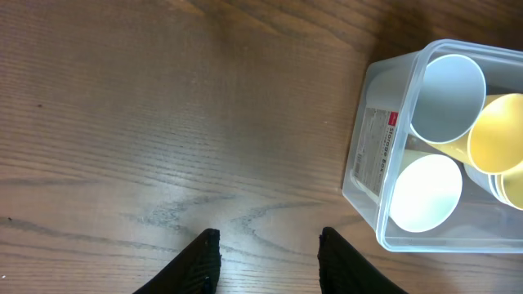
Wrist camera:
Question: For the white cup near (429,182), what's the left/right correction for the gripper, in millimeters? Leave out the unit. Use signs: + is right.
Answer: +153

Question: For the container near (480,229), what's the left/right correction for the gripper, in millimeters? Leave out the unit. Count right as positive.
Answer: +321

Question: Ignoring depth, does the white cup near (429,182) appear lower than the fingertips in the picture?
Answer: no

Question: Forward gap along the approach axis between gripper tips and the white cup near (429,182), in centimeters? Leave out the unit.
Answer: 13.3

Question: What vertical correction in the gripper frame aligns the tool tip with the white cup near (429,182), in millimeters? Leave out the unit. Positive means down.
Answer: +63

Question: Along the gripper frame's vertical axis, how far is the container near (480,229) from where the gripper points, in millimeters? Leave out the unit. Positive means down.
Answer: +208

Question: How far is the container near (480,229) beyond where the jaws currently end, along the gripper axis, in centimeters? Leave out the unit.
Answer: 22.7

